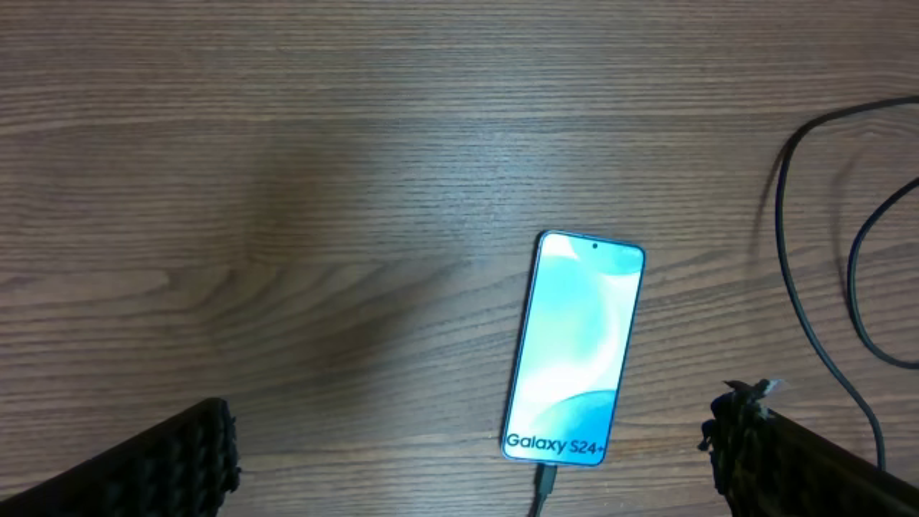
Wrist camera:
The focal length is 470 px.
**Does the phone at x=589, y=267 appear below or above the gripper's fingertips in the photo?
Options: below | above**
above

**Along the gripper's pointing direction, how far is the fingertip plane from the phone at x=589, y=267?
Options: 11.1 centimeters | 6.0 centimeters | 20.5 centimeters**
20.5 centimeters

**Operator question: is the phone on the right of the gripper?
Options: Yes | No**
Yes

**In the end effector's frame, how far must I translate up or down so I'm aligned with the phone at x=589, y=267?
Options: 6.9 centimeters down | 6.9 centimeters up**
6.9 centimeters down

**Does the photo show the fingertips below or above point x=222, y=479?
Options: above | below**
above

